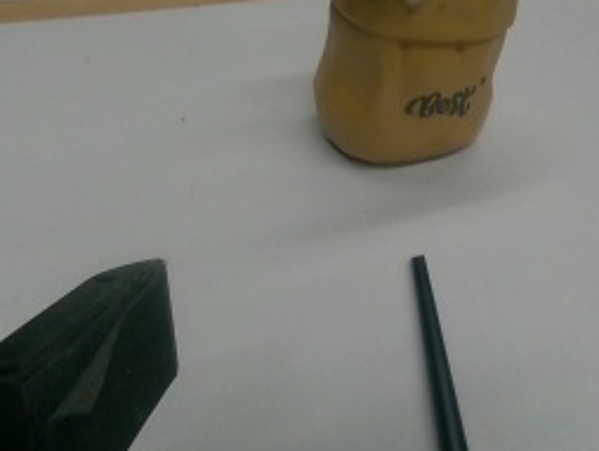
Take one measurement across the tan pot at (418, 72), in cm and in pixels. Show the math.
Real size ~ 7.8 cm
Opposite edges: (319, 68), (496, 68)
Size in the image = 496 - 319 = 177 px
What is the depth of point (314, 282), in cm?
18.6
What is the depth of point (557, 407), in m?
0.160
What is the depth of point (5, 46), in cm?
28.4
